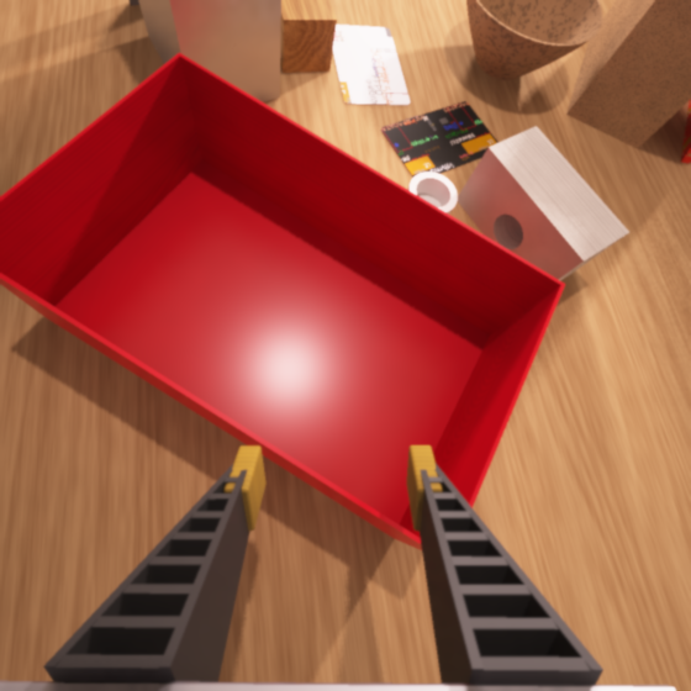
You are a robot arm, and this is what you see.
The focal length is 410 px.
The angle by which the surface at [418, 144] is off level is 0 degrees.
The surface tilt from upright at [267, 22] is 0 degrees.
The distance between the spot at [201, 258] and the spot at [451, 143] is 0.210 metres.
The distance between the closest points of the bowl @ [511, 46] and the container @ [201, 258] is 0.189 metres.
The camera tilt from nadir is 21 degrees.
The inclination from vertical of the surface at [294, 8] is 90 degrees.
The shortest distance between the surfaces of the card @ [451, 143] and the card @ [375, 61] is 0.013 metres.
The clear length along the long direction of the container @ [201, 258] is 0.223 metres.
